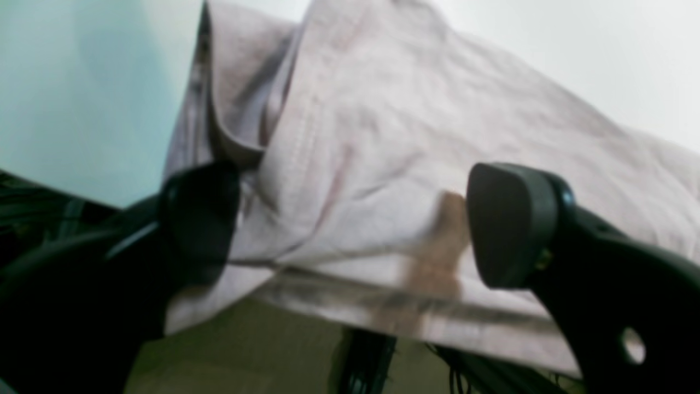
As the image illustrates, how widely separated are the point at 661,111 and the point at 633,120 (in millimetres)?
23

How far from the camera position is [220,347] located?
0.76m

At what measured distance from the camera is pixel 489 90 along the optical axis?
14.5 centimetres

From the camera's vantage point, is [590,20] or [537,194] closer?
[537,194]

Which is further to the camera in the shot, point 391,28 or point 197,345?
point 197,345

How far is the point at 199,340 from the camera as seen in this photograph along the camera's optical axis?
748 mm

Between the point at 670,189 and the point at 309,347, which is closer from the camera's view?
the point at 670,189

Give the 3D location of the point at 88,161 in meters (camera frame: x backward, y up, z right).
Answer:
(-0.102, 0.014, -0.093)

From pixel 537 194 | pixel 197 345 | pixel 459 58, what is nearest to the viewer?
pixel 537 194

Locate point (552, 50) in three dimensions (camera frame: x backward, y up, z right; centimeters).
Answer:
(-14.9, 7.6, 9.9)

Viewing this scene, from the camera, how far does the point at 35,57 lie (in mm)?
94

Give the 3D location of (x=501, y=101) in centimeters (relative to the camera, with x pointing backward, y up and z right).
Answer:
(-14.7, 4.9, 7.2)

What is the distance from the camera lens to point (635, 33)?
16.2 cm

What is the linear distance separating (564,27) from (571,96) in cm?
3.5

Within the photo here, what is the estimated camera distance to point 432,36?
135mm

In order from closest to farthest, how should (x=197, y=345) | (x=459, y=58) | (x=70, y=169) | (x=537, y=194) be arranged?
(x=537, y=194) < (x=70, y=169) < (x=459, y=58) < (x=197, y=345)

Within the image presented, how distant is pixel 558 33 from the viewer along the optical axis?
0.490ft

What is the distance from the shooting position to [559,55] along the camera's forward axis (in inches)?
5.91

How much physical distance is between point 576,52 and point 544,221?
140mm

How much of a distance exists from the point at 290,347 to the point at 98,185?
0.81 meters

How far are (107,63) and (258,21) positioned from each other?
0.05 meters

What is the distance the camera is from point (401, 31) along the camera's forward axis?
0.431 feet

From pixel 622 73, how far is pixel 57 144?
0.26m
